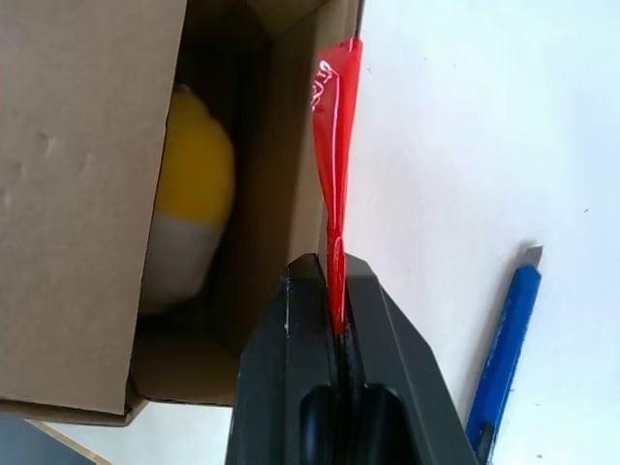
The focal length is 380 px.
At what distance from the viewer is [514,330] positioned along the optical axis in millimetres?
191

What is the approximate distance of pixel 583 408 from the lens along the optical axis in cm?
19.0

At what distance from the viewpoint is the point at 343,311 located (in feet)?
0.22

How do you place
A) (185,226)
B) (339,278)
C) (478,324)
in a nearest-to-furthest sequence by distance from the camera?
(339,278) → (185,226) → (478,324)

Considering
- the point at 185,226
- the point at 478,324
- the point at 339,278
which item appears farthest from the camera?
the point at 478,324

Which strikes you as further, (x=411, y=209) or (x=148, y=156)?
(x=411, y=209)

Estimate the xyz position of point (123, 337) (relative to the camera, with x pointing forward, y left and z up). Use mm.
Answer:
(81, 39, -23)

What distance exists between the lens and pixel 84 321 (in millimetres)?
78

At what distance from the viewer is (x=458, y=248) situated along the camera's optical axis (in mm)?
198

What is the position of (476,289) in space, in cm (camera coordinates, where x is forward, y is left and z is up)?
(19.5, -8.8, -3.0)

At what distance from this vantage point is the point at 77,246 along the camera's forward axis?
0.08 meters

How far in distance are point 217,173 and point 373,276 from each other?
84 millimetres

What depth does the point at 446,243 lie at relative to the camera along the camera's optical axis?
0.648ft

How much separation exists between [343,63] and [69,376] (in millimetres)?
84

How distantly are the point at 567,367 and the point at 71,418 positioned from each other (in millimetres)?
218

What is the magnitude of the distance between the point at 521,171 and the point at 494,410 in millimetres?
125

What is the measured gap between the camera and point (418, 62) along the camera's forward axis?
211 mm

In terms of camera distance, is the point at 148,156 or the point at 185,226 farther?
the point at 185,226

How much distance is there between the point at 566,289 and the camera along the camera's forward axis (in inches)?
7.80

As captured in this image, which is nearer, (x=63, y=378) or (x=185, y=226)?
(x=63, y=378)

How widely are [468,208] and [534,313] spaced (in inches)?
2.50

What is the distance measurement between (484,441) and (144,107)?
0.20 m

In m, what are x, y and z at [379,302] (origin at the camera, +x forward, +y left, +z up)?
(0.068, -0.013, -0.013)
